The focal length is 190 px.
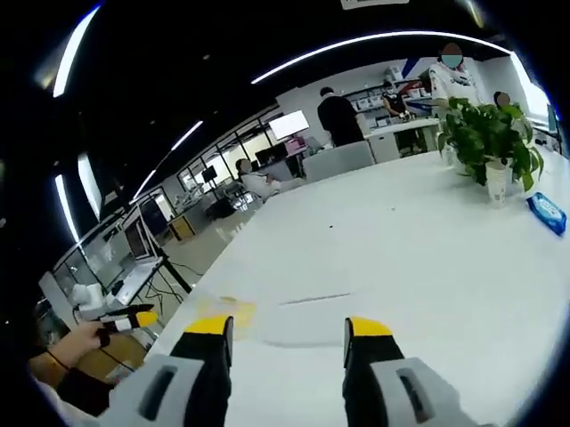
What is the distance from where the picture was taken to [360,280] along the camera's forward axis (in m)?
0.331

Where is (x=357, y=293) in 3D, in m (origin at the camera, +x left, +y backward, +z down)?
(-0.128, -0.309, 0.120)

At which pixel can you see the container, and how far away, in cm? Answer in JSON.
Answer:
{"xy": [289, 318], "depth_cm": 32.6}

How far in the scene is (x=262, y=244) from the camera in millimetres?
634

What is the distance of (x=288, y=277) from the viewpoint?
433 millimetres

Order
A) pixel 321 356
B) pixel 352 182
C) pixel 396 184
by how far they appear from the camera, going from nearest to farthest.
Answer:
pixel 321 356, pixel 396 184, pixel 352 182

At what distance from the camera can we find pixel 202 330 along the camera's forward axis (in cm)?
7.6

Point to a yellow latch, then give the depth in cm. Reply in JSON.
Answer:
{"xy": [227, 309], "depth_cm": 41.8}

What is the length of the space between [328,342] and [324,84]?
488.9 cm

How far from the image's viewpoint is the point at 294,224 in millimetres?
658

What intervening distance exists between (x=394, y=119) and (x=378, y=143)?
62.57 inches

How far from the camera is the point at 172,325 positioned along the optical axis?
0.436m

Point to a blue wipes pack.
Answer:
(545, 212)

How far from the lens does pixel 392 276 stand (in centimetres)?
29.9

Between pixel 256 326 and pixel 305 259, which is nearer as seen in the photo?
pixel 256 326

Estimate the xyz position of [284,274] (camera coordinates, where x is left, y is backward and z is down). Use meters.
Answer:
(0.005, -0.447, 0.115)

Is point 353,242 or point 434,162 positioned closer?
point 353,242

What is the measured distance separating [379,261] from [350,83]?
466.0 cm

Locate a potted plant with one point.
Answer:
[490, 133]

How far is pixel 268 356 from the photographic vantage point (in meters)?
0.267

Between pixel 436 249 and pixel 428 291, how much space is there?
4.13 inches
